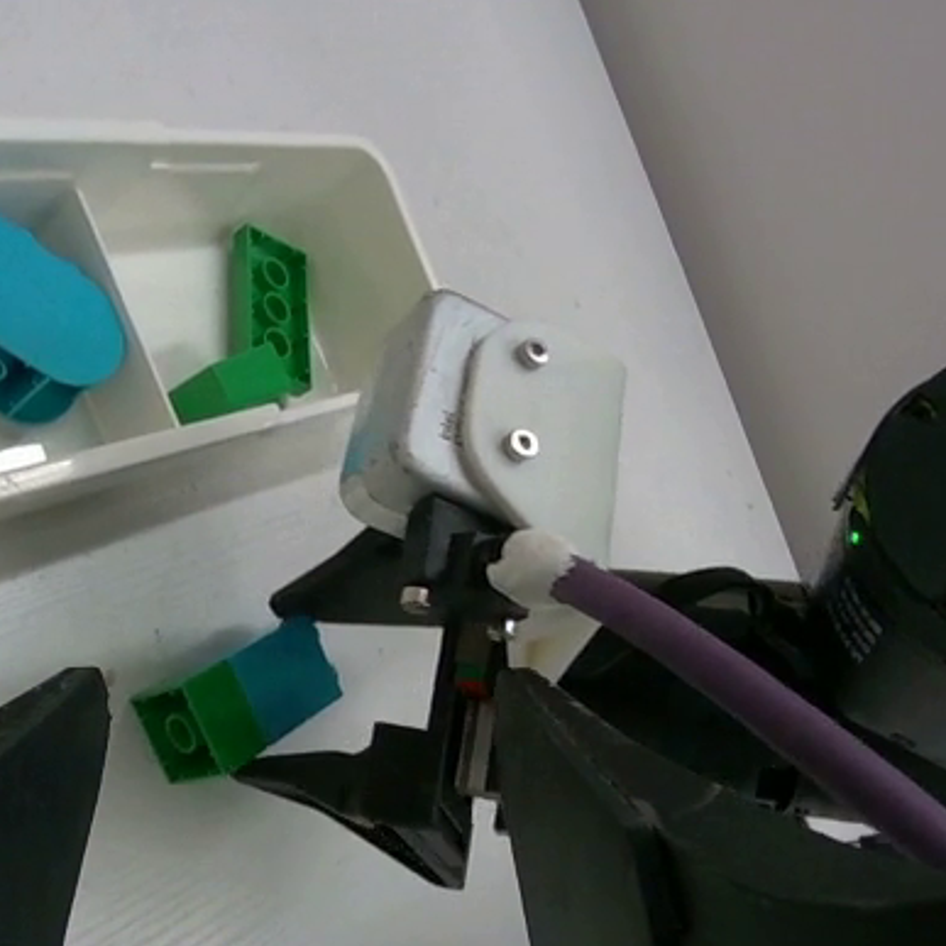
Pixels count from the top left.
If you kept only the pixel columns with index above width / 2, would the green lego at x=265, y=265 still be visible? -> no
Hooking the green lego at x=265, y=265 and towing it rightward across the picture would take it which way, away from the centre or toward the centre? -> toward the centre
